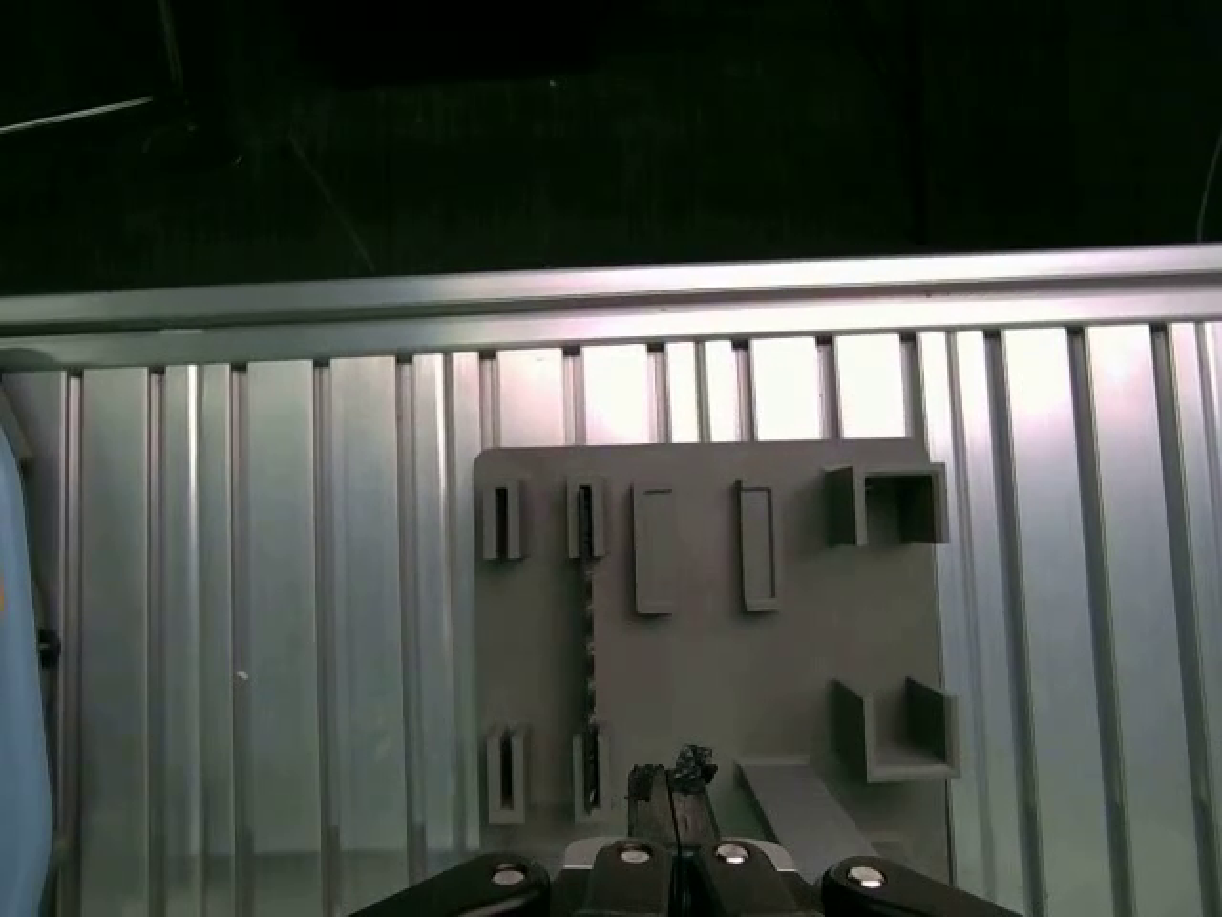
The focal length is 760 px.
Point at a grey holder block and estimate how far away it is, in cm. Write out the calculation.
Pixel: (905, 744)
Edge pixels: (833, 730), (957, 730)
Size in the image = 957 - 833 = 124 px
True size ≈ 5.3 cm
Depth = focal length * true size / size in the image = 760 * 5.3 / 124 = 32.5 cm
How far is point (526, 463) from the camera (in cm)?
34.5
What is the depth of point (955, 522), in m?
0.349
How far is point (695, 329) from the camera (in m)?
0.355
